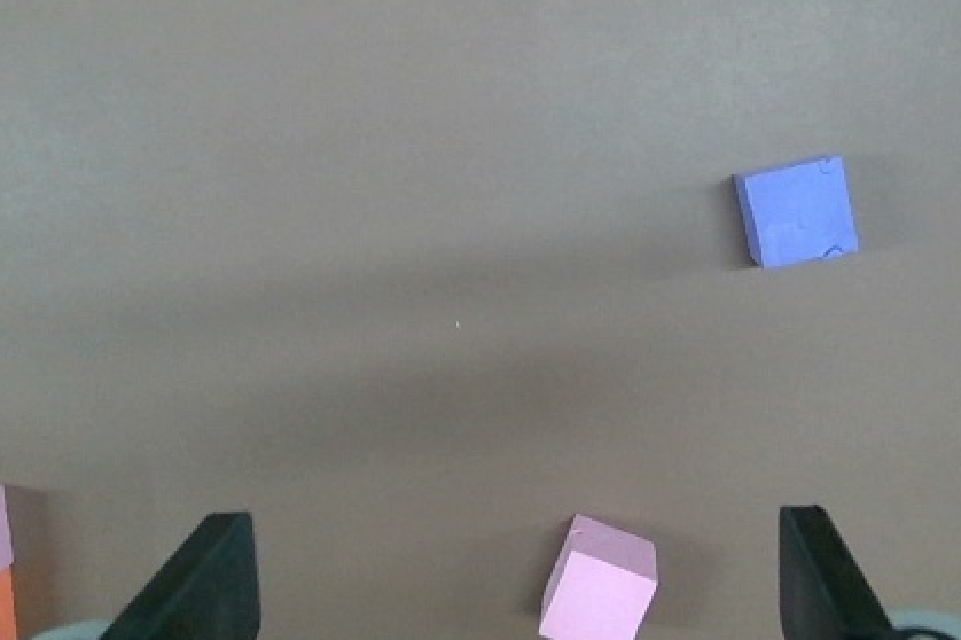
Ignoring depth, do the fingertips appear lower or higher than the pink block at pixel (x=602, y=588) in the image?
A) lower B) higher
B)
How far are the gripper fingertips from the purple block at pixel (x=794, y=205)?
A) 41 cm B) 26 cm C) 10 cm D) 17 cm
A)
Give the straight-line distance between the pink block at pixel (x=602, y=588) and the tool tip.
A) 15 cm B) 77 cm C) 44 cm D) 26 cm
C)
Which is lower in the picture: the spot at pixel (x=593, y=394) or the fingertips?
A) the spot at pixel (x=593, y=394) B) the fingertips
B)
